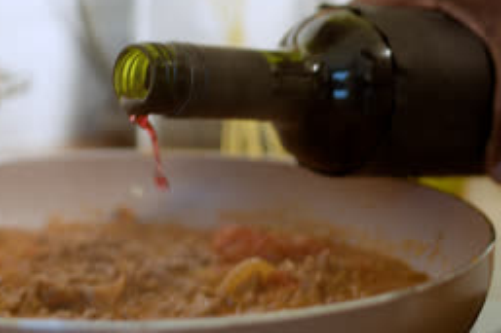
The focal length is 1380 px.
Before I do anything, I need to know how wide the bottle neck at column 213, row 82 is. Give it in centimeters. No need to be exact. 3 cm
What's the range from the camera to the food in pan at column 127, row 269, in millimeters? 605 mm
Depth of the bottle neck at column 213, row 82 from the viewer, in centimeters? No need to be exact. 55 cm
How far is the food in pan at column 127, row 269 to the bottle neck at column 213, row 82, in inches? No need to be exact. 4 in
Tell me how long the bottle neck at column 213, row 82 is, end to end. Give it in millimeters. 81 mm
